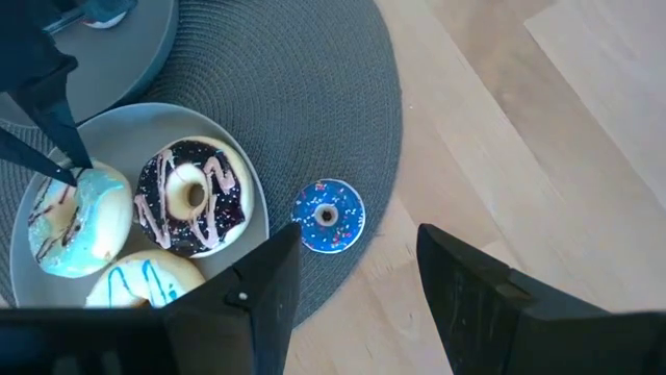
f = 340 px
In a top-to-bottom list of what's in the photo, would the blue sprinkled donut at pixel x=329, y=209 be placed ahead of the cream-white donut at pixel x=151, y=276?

Yes.

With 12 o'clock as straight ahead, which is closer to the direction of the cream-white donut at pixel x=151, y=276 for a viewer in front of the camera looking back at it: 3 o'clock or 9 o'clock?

3 o'clock.

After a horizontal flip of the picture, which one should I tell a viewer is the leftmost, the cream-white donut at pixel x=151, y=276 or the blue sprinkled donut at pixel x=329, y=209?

The blue sprinkled donut.

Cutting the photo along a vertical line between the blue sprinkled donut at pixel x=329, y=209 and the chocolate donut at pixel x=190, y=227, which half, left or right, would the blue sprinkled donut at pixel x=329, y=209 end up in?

Right.

